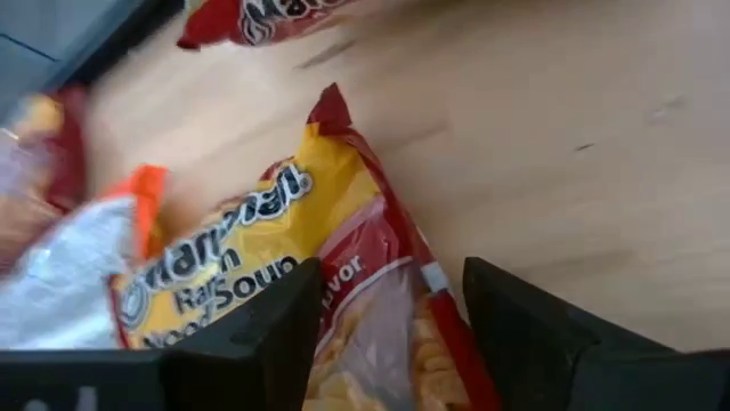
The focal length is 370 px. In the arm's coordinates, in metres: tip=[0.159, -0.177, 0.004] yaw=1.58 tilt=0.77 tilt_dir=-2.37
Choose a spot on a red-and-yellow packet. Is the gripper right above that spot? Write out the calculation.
Red-and-yellow packet: at (331, 274)
Spot straight below the gripper: (398, 270)
Error right in the picture: about -0.013 m
Error up in the picture: about -0.002 m
Picture right, in the arm's axes = (cos(yaw), sin(yaw)) = (cos(1.58), sin(1.58)) = (-0.009, 1.000)
Picture up, in the arm's axes = (-sin(yaw), cos(yaw)) = (-1.000, -0.009)
Move = error right * picture right + error up * picture up = -0.013 * (-0.009, 1.000) + (-0.002) * (-1.000, -0.009) = (0.002, -0.013) m
New position = tip + move = (0.159, -0.177) + (0.002, -0.013) = (0.161, -0.190) m
Distance to move = sqrt(0.002^2 + (-0.013)^2) = 0.013 m
Lined up (within 0.02 m)? 0.013 < 0.02, so yes
